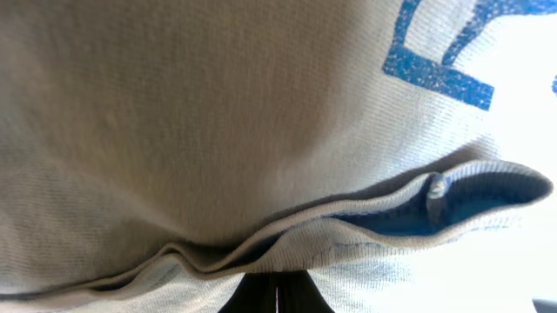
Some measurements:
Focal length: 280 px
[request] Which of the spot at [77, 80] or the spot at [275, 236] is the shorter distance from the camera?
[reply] the spot at [77, 80]
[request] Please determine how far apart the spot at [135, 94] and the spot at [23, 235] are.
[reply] 5.8 centimetres
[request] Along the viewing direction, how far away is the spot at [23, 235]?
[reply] 8.4 centimetres
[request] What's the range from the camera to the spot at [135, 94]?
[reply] 7.0 centimetres
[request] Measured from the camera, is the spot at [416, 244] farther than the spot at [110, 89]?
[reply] yes
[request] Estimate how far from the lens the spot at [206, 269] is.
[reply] 8.8 centimetres
